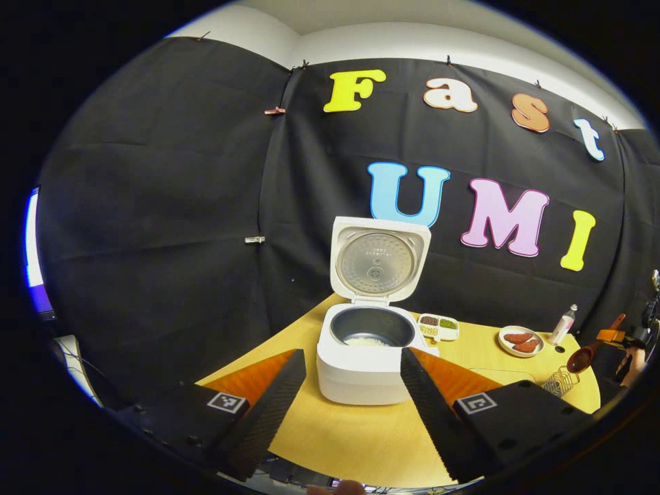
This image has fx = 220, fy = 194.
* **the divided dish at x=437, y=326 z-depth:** 0.686 metres
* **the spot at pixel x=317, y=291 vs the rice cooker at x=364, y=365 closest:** the rice cooker at x=364, y=365
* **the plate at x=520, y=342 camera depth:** 0.495 metres
